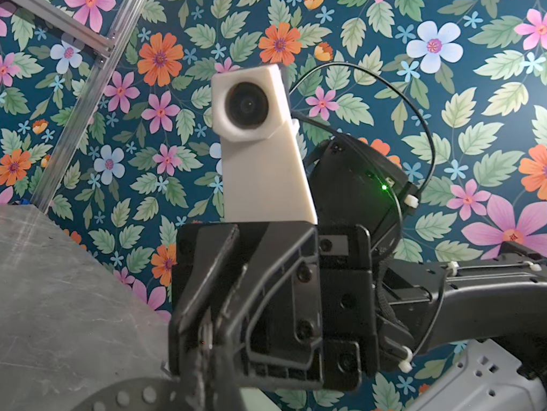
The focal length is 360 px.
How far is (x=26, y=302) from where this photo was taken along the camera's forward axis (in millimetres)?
524

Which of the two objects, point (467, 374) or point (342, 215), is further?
point (467, 374)

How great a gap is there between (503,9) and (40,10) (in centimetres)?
80.7

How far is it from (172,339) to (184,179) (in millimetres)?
690

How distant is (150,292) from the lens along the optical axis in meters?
0.798

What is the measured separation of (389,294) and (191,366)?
0.773 ft

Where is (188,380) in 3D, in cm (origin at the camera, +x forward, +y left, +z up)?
(8.2, 1.9, -3.6)

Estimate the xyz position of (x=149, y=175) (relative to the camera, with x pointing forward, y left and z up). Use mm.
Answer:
(790, 288, 65)

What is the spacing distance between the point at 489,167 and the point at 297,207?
59.4 cm

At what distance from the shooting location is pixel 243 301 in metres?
0.121

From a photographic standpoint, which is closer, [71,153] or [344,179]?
[344,179]

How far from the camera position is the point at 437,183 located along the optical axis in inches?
27.30

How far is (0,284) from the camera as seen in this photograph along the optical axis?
1.705 ft

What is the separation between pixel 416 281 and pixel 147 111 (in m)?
0.673

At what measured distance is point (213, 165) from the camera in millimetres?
764

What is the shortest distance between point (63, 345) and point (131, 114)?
19.17 inches

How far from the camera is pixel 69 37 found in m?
0.670

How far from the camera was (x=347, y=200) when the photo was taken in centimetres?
25.4

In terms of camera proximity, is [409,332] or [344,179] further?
[409,332]

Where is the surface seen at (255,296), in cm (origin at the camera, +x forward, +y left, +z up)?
(12.7, 0.7, -2.8)

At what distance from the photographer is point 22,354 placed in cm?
44.9

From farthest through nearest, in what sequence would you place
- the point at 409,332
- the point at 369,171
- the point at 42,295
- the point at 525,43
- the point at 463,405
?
the point at 525,43, the point at 42,295, the point at 463,405, the point at 409,332, the point at 369,171

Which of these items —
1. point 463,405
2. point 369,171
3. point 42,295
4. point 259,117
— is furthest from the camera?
point 42,295
